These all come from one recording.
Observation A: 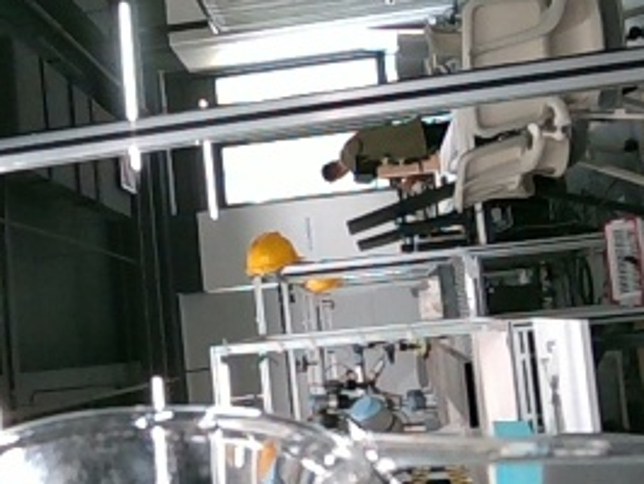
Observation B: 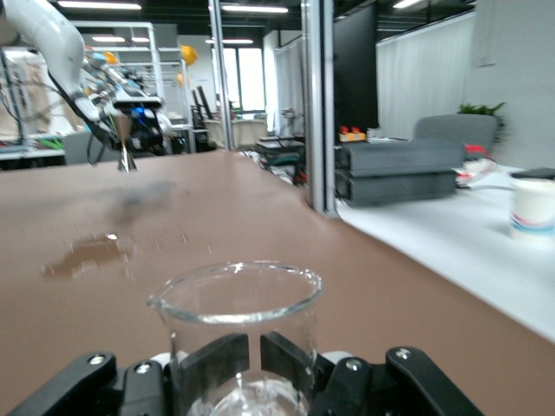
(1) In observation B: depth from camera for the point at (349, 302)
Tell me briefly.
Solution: Estimated at 0.36 m.
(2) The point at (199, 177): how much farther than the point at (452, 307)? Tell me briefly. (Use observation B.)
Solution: The gap is 0.74 m.
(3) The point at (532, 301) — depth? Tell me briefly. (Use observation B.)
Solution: About 0.35 m.
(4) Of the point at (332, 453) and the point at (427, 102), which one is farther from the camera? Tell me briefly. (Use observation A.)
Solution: The point at (427, 102) is deeper.
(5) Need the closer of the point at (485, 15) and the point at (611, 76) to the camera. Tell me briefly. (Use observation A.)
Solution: The point at (611, 76) is nearer.
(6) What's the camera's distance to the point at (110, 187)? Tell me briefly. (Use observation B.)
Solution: 1.01 m, roughly.
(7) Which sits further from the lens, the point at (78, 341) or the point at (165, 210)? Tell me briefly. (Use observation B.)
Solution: That's the point at (165, 210).
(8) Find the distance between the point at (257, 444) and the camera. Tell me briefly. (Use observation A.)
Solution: Roughly 0.13 m from the viewpoint.
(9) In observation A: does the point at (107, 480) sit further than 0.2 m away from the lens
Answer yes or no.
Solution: No
